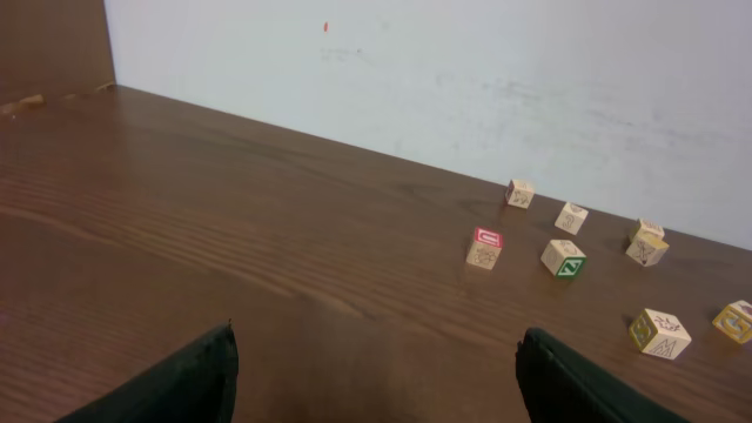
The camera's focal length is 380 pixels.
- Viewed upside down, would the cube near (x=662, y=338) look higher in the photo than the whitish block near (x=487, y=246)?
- yes
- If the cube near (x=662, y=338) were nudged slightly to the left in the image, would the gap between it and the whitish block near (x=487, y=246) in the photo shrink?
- yes
